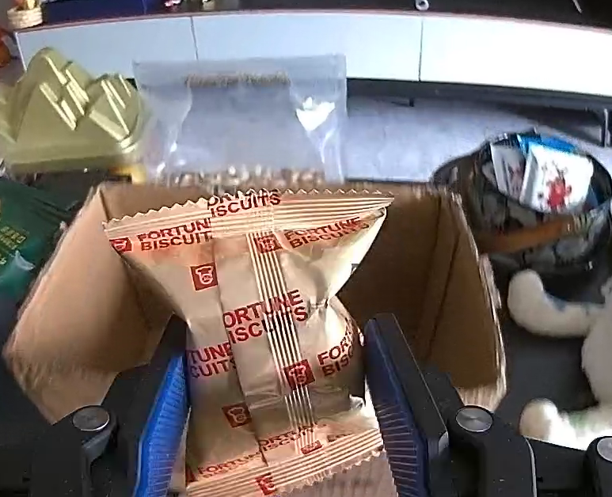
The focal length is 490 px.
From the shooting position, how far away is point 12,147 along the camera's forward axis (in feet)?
1.420

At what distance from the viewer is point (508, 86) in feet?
4.187

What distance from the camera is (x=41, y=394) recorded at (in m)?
0.217

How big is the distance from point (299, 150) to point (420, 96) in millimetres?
1005

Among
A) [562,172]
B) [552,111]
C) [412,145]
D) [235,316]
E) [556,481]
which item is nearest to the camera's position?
[556,481]

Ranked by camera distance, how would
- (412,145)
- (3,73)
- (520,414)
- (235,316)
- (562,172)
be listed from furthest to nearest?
(3,73) > (412,145) > (562,172) > (520,414) > (235,316)

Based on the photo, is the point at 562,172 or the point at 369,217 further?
the point at 562,172

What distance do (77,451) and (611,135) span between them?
166.3cm

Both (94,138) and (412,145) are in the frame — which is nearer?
(94,138)

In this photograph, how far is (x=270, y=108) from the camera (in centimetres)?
43.4

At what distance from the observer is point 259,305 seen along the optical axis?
0.333 ft

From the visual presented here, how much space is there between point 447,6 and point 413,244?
1.125 meters

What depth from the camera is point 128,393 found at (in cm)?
8.9

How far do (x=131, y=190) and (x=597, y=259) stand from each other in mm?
432

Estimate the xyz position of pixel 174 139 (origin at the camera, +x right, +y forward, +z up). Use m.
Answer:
(-0.130, 0.462, 0.106)

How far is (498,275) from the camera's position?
0.432 m

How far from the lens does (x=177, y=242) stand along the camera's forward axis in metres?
0.105

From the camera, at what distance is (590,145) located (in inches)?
53.03

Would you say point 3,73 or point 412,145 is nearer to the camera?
point 412,145

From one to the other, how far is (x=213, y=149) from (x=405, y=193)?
237mm

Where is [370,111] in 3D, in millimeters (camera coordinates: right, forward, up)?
(209, 1496, 432)

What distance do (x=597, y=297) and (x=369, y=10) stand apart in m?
1.032

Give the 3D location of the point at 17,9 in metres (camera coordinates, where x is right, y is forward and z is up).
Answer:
(-0.942, 1.247, 0.761)
